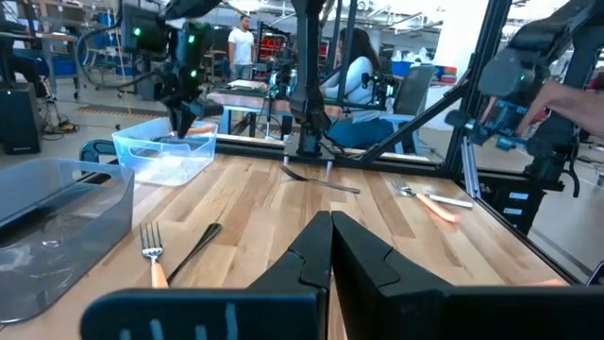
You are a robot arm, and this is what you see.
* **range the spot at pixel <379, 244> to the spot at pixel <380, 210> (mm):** 499
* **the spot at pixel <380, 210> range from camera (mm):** 559
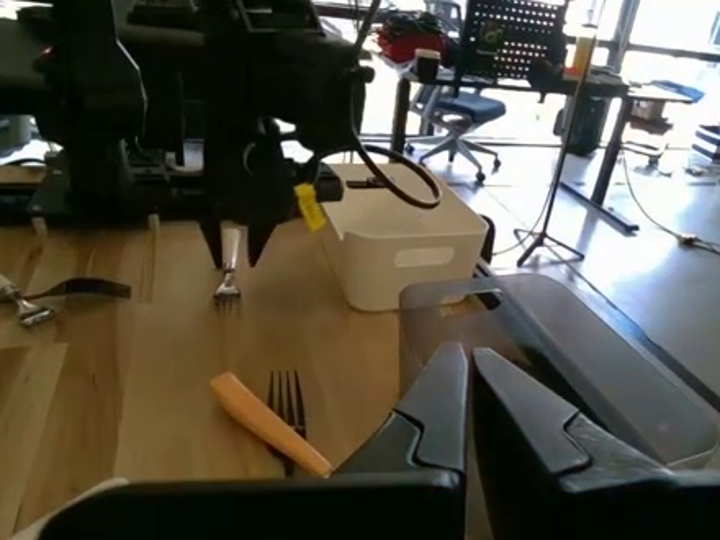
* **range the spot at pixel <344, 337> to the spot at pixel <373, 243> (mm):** 86
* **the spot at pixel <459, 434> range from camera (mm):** 66
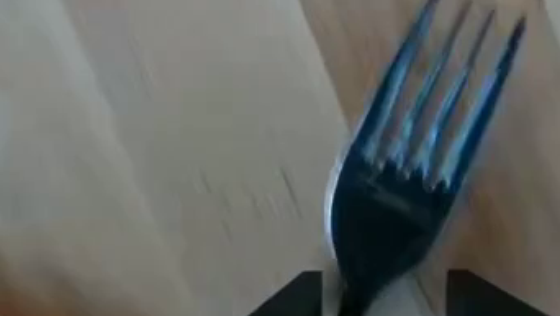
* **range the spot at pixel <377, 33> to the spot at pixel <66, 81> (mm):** 64
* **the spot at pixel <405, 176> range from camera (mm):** 104
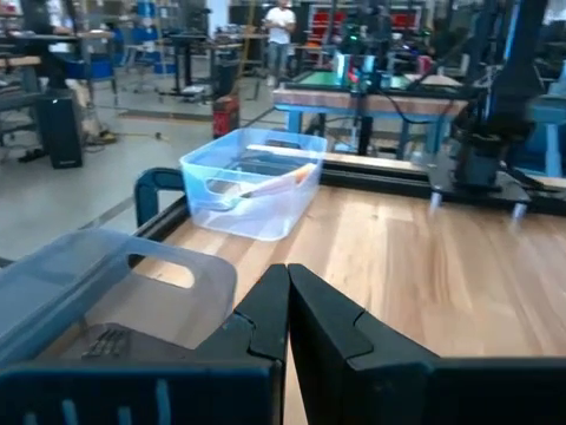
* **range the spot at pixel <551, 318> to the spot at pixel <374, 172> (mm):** 344
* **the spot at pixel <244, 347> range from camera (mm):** 60
